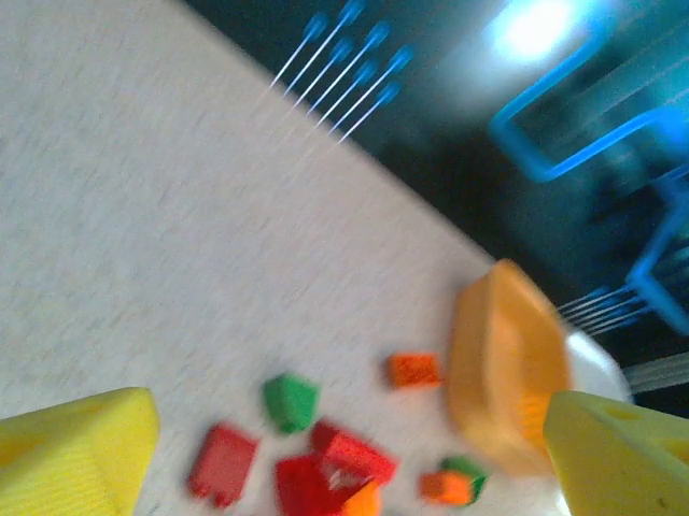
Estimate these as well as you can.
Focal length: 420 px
Which vertical rule-of-thirds line is the red lego @ 219,475 nearer to: left or right?
left
Someone sees this photo reflected in a mirror. Which half, right or left, should they look at to find the red lego @ 219,475?
right
After mirroring the image top-to-bottom, which would appear higher, the red lego @ 219,475 or the green curved brick @ 291,397?
the red lego
When the wrist drifts left in the image from above the green curved brick @ 291,397, is it going toward or away from the orange brick @ 412,370?
away from
